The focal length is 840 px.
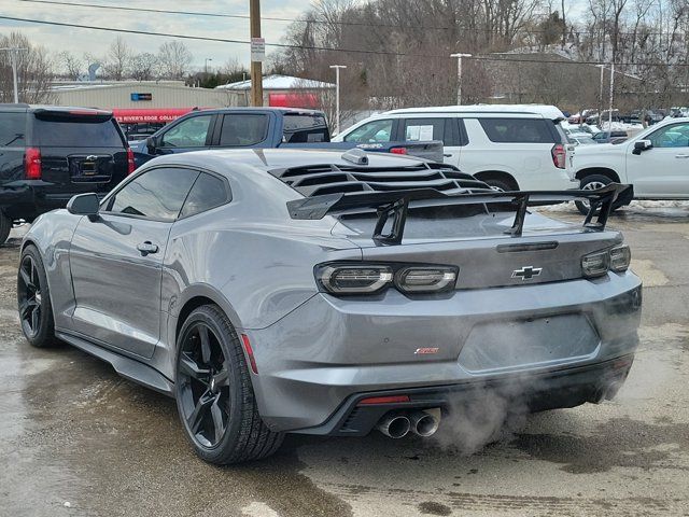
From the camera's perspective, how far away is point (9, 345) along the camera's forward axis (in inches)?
245

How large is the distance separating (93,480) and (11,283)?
5411 mm

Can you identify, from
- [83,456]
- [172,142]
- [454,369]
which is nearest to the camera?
[454,369]

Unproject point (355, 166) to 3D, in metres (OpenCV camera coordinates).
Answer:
(0.06, -0.51, 4.67)

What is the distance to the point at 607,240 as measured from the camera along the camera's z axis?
4.00m

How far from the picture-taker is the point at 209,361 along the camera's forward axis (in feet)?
13.2

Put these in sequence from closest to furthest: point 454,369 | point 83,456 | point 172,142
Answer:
point 454,369
point 83,456
point 172,142

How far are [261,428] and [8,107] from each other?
28.0ft

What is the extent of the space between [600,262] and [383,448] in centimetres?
140

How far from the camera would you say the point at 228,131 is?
12.5 meters

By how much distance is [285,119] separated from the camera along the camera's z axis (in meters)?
12.2

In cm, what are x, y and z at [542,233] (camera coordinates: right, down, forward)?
(92, -12, 390)

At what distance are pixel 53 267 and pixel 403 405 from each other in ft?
10.6

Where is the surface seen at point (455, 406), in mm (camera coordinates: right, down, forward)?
(467, 621, 3506)

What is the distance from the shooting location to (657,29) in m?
75.5

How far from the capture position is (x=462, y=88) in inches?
1570

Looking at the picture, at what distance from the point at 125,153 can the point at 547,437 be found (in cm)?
823

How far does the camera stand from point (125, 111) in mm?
64250

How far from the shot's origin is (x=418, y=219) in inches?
153

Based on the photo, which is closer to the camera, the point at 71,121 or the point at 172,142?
the point at 71,121

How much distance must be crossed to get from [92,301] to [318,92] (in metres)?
50.7

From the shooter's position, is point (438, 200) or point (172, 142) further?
point (172, 142)

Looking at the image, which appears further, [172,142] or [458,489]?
[172,142]
